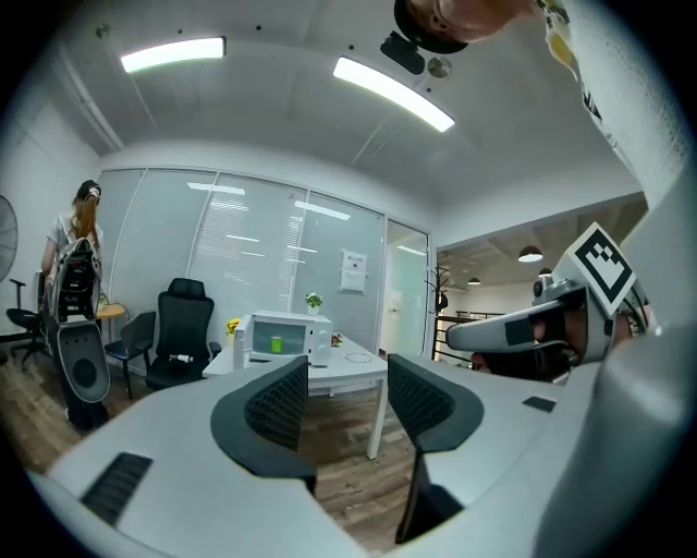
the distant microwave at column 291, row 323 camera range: 0.87 meters.
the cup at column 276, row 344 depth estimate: 0.85 meters.
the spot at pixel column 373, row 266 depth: 2.21 meters.
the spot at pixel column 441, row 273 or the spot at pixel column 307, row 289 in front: The spot at pixel column 307, row 289.
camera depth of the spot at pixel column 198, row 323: 1.20 meters.
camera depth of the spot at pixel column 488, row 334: 0.11 meters.
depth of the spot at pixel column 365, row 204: 2.25 meters.
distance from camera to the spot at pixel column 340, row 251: 2.04 meters.
